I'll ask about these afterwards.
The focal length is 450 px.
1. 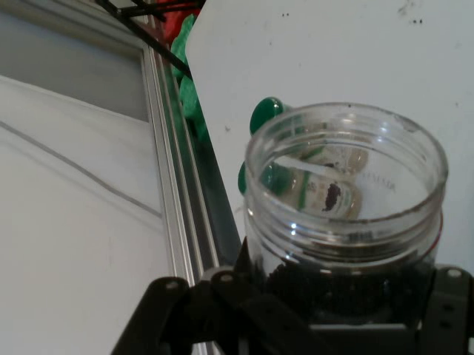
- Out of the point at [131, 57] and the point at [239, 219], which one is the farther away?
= point at [131, 57]
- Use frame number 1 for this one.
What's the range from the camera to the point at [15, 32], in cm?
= 95.0
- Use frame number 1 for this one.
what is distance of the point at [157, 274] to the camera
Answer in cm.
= 69.6
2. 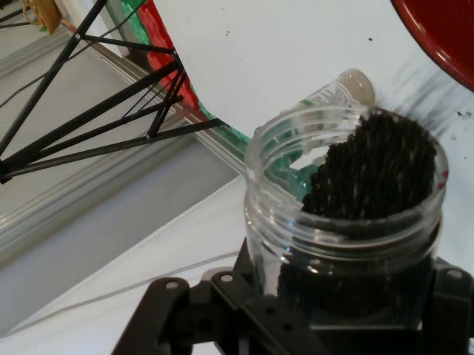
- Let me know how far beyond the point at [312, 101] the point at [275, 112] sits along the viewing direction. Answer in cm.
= 22.7
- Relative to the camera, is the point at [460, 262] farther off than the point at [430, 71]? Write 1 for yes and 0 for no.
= 1
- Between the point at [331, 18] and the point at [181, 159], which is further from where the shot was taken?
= point at [181, 159]
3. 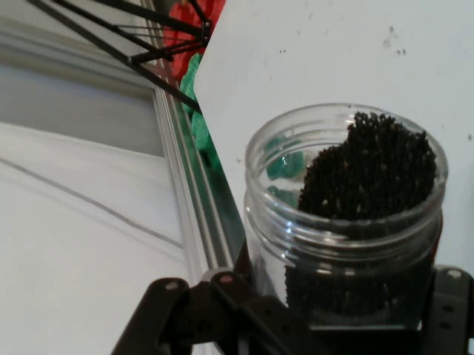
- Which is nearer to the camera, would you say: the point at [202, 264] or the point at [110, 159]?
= point at [202, 264]
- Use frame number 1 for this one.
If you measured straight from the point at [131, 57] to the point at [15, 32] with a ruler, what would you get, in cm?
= 27.4
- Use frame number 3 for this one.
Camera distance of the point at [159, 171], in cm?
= 97.2
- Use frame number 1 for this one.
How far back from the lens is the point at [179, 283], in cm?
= 13.8
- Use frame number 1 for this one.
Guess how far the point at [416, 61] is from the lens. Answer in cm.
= 36.5
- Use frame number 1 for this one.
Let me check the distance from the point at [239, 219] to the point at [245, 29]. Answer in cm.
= 28.3
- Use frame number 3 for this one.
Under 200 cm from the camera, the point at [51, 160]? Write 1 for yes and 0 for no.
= 1
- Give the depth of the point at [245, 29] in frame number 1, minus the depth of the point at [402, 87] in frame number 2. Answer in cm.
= 29.3
